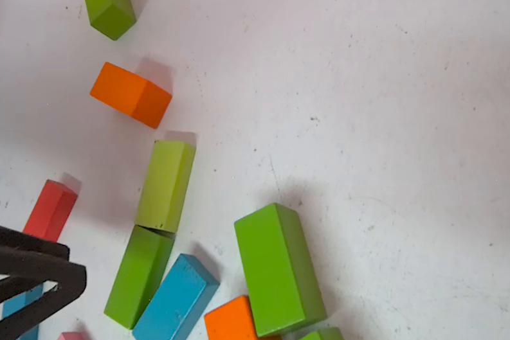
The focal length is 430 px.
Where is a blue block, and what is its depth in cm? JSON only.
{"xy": [184, 295], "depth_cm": 27.6}
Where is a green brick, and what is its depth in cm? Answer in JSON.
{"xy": [149, 247], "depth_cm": 29.9}
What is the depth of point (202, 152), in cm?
32.0
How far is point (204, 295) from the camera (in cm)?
27.2
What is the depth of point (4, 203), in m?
0.42
